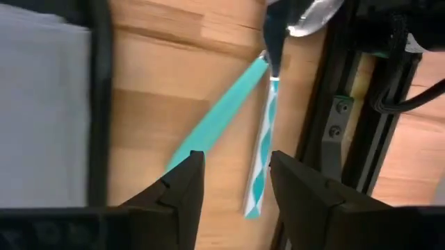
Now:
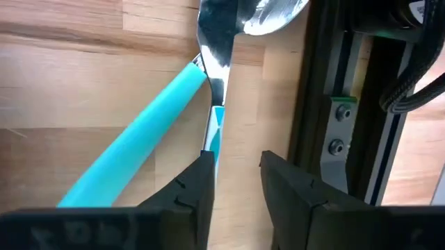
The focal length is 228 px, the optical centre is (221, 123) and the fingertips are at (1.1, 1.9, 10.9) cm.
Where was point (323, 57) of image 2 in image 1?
[332, 67]
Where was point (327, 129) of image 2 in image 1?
[329, 117]
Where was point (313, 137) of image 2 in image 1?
[319, 123]
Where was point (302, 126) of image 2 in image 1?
[312, 117]
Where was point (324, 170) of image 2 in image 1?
[324, 147]
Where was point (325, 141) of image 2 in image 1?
[327, 125]
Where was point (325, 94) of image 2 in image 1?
[330, 93]
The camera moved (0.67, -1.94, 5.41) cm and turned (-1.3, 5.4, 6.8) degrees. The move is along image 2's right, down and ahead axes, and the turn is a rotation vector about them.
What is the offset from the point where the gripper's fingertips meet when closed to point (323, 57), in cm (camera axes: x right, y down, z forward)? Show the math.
Same point in image 1: (332, 67)
Lens distortion: small
Corrected for the turn = (332, 67) rotated by (1.3, -5.4, -6.8) degrees = (300, 53)
Disparity in x = 300 − 323 = -23 px
Pixels from centre = 300 − 221 = 79 px
Depth = (focal length × move right − pixels from centre × move ahead) / disparity = (228 × 0.67 − 79 × 5.41) / (-23) = (152.76 − 427.39) / (-23) = -274.63 / (-23) = 11.9 cm
Right of the camera = (x − centre x) × depth / focal length = (323 − 221) × 11.9 / 228 = 5.3 cm
Down from the camera = (y − centre y) × depth / focal length = (57 − 123) × 11.9 / 228 = -3.4 cm
Offset = (right, down, depth) − fingertips = (5.3, -3.4, 11.9) − (1.1, 1.9, 10.9) = (4.2, -5.3, 1.0) cm
Between the fingers? no
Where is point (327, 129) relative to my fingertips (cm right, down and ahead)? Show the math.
Same point in image 1: (329, 117)
Lens distortion: small
Corrected for the turn = (329, 117) rotated by (1.3, -5.4, -6.8) degrees = (302, 101)
Disparity in y = 101 − 129 = -28 px
Pixels from centre = 101 − 123 = -22 px
Depth = (focal length × move down − pixels from centre × move ahead) / disparity = (228 × (-1.94) − (-22) × 5.41) / (-28) = (-442.32 − (-119.02)) / (-28) = -323.3 / (-28) = 11.5 cm
Right of the camera = (x − centre x) × depth / focal length = (327 − 221) × 11.5 / 228 = 5.3 cm
Down from the camera = (y − centre y) × depth / focal length = (129 − 123) × 11.5 / 228 = 0.3 cm
Offset = (right, down, depth) − fingertips = (5.3, 0.3, 11.5) − (1.1, 1.9, 10.9) = (4.2, -1.6, 0.6) cm
Between the fingers? maybe
